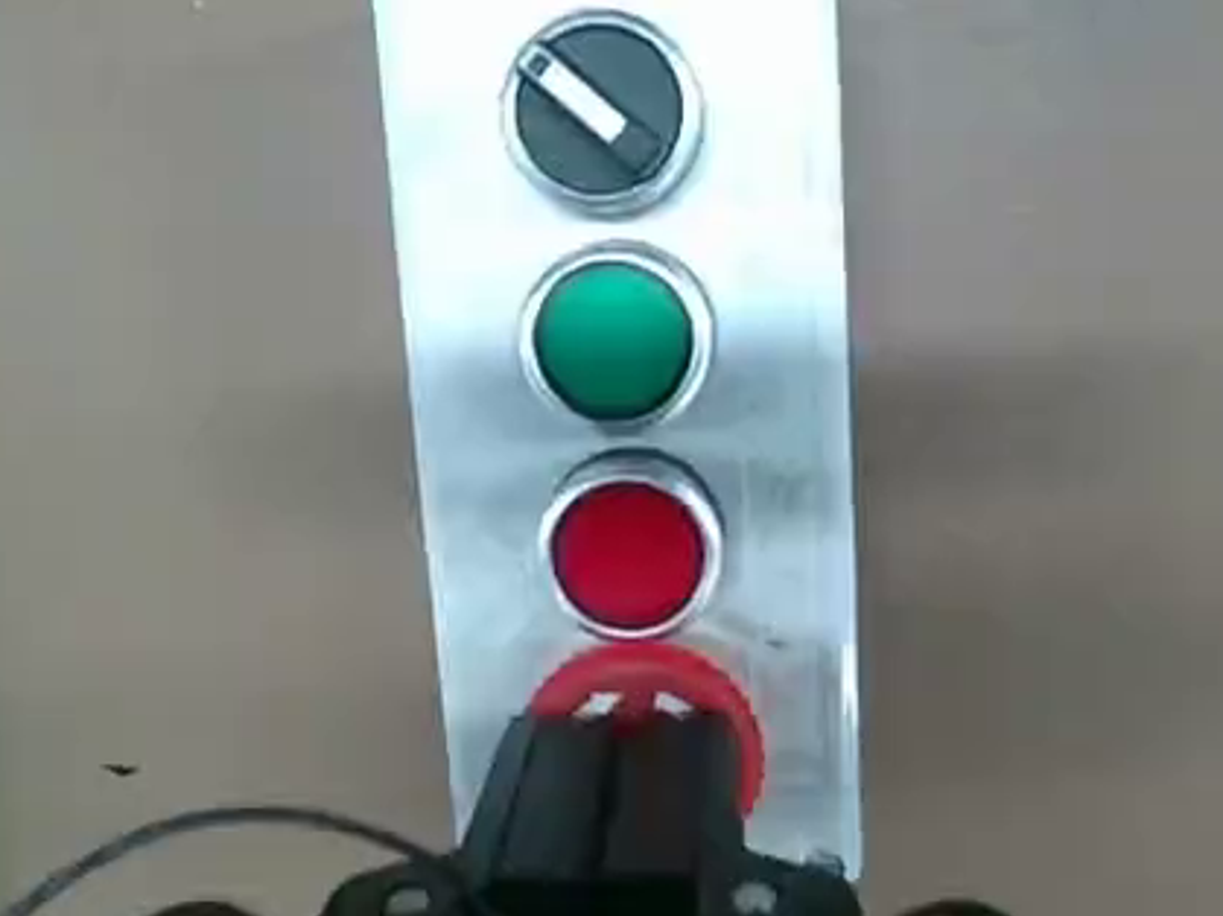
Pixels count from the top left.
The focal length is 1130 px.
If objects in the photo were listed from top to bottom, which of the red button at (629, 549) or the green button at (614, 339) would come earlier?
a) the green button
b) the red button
a
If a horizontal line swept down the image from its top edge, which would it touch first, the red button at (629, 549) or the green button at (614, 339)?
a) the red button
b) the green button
b
